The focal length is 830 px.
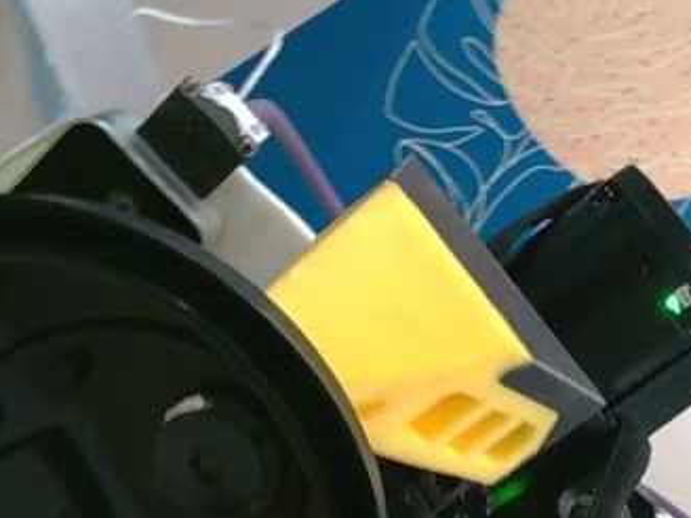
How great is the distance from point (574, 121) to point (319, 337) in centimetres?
61.4

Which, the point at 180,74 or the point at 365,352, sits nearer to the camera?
the point at 365,352

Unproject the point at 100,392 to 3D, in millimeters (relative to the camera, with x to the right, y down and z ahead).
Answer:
(-33, 18, 113)

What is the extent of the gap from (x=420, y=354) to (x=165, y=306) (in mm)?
35

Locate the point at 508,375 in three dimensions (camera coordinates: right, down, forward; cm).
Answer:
(2.3, 1.7, 11.6)

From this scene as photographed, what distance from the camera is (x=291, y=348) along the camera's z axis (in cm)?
9.4

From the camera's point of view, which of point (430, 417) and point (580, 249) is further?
point (580, 249)

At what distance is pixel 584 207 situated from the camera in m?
0.24

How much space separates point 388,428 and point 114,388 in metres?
0.04

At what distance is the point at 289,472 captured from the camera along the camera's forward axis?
10.6 cm

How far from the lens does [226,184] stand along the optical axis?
0.21 meters

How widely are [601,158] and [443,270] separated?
0.60 m

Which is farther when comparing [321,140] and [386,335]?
[321,140]

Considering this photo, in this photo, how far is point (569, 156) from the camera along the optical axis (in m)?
0.68

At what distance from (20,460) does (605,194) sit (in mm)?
178

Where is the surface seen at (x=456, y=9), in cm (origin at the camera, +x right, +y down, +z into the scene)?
(9.0, -20.0, 69.4)

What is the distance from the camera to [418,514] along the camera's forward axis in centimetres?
17.3

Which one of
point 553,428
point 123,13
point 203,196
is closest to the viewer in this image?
point 553,428

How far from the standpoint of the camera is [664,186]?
2.197 feet

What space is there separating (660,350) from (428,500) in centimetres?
9.3

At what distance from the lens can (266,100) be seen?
0.73 metres

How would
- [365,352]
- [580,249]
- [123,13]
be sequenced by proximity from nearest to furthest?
[365,352], [580,249], [123,13]

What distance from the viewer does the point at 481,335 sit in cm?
11.4
